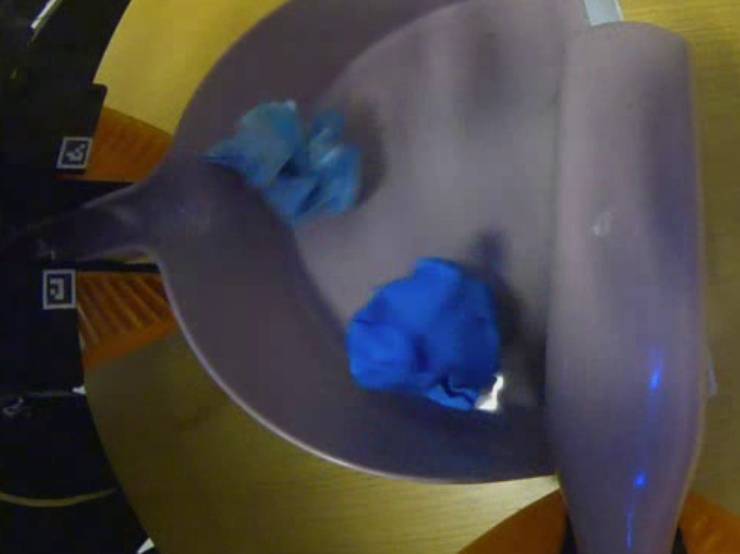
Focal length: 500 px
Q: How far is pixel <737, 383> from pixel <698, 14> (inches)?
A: approx 5.9 inches
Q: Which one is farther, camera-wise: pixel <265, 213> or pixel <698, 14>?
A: It would be pixel <265, 213>.
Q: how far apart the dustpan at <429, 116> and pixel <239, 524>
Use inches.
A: Close to 9.1 inches.
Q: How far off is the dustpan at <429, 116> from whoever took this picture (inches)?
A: Its depth is about 6.3 inches.
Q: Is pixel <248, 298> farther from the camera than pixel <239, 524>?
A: No.
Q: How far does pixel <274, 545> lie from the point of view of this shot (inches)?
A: About 8.3 inches from the camera.
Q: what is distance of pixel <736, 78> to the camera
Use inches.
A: Depth: 4.5 inches.
